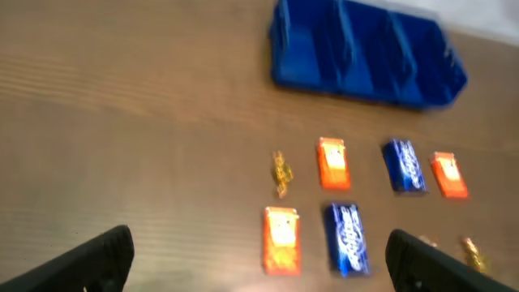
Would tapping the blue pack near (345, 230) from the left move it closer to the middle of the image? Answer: no
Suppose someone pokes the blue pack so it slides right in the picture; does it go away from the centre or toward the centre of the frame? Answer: away from the centre
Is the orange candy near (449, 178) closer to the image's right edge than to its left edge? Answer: yes
